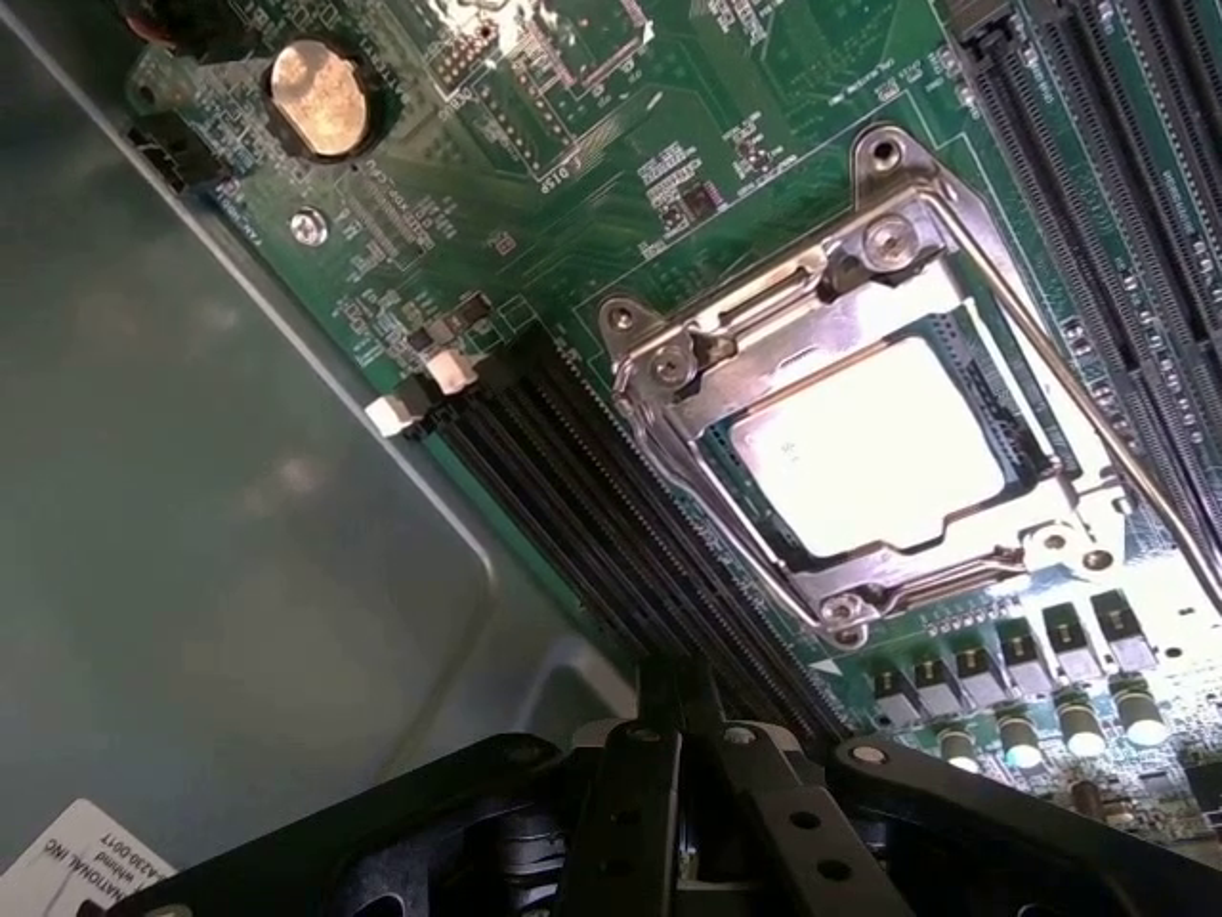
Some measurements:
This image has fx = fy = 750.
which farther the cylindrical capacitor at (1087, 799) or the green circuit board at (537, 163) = The cylindrical capacitor.
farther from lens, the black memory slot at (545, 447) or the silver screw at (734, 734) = The black memory slot.
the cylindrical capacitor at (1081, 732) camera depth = 17.1 cm.
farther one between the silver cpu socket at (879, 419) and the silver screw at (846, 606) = The silver screw.
